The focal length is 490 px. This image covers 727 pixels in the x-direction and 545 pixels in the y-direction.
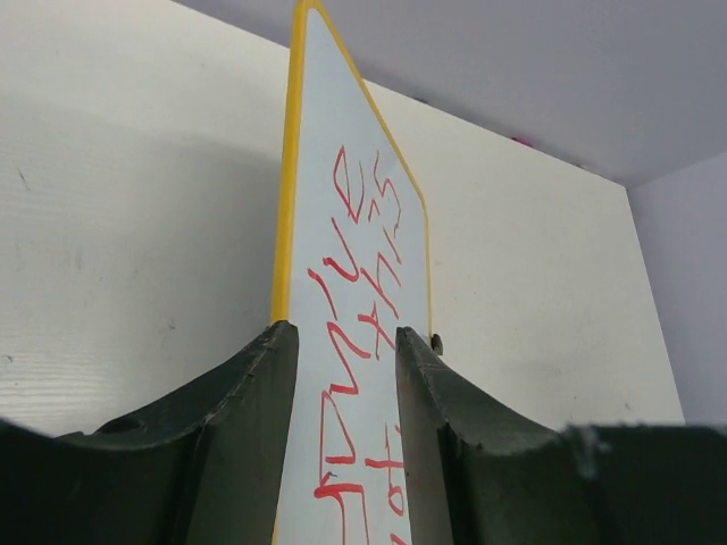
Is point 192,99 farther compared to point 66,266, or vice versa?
point 192,99

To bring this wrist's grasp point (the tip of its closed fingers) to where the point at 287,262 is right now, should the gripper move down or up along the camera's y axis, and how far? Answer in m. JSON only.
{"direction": "up", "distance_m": 0.023}

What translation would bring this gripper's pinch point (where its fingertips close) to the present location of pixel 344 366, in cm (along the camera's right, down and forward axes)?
(-0.4, 3.0, 10.5)

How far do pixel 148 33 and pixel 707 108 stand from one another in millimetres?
722

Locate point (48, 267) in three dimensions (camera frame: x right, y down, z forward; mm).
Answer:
(-202, -3, 311)

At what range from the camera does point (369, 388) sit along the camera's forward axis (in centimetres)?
28.8

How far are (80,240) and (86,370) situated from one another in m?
0.088

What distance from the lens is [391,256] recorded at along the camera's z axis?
361 mm

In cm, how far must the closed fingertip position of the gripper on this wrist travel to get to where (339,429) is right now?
10.7

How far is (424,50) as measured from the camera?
0.524m

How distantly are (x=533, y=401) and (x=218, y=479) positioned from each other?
557 mm

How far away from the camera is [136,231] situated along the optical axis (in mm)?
352

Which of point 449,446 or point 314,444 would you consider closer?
point 449,446

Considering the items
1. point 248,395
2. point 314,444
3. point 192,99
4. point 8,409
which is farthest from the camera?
point 192,99

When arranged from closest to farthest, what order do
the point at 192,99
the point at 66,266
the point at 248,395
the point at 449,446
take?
the point at 449,446 → the point at 248,395 → the point at 66,266 → the point at 192,99

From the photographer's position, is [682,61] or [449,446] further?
[682,61]

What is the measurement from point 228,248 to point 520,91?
42.7 cm

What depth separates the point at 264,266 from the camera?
406 millimetres

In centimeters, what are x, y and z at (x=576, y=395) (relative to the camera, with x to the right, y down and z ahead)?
(27.3, 15.8, 62.7)

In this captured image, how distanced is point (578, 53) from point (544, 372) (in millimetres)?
372

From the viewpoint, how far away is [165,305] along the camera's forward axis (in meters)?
0.349

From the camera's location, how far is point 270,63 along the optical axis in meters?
0.472

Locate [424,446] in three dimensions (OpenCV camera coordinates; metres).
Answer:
(0.009, 0.025, 0.070)

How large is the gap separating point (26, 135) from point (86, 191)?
5.0 centimetres

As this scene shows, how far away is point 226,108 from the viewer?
428mm

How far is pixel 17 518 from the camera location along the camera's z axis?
0.037 m

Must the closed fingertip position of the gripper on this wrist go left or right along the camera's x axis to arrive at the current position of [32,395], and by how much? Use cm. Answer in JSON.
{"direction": "left", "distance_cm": 19.1}
